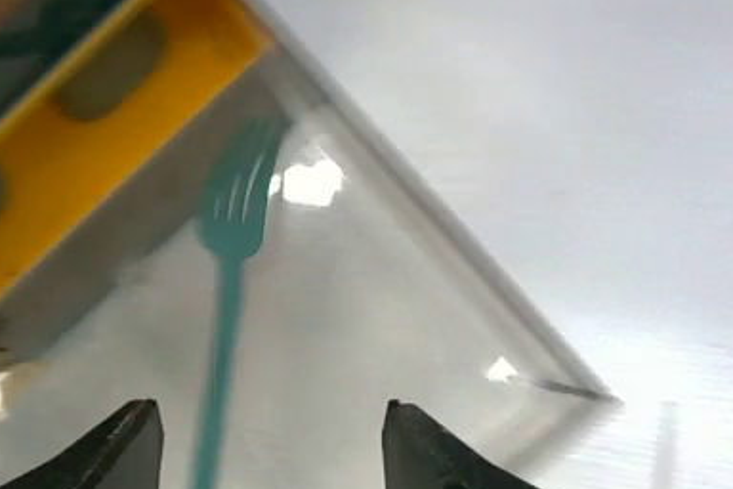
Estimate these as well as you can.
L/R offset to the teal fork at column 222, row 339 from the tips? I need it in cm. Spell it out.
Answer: left two centimetres
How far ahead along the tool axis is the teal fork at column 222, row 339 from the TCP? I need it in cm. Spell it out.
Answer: thirteen centimetres
